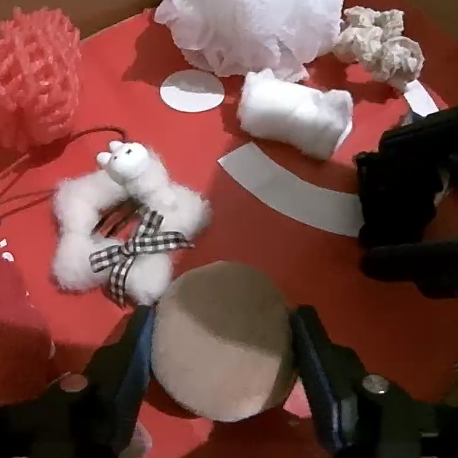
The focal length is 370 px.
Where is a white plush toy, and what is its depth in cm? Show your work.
Pixel: (310, 120)
Edges: (240, 98), (350, 130)
Size in the image = sqrt((350 - 240)^2 + (130 - 98)^2) = 115 px
Actual size ≈ 4.8 cm
Depth = focal length * actual size / size in the image = 370 * 4.8 / 115 = 15.4 cm
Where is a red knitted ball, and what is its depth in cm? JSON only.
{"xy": [26, 77], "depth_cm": 11.0}
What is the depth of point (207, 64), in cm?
16.3
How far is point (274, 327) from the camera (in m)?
0.105
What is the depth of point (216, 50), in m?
0.149
